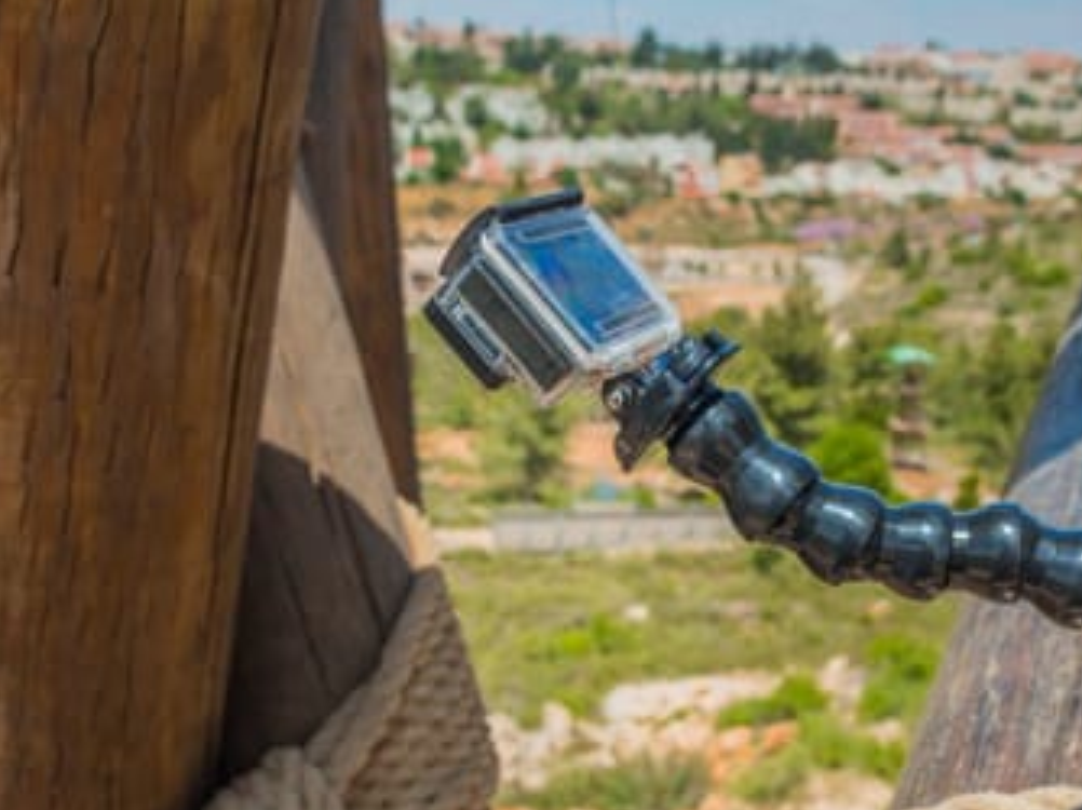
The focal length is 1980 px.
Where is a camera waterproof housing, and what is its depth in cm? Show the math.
Position in the image: (549, 299)
Edges: (442, 270), (681, 335)
Apparent size = √((681 - 442)² + (335 - 270)²) = 248 px
Actual size ≈ 8.0 cm
Distance = focal length × actual size / apparent size = 1980 × 8.0 / 248 = 63.9 cm
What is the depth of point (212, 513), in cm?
68.5
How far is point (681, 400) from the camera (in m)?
0.64
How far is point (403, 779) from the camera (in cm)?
71.5
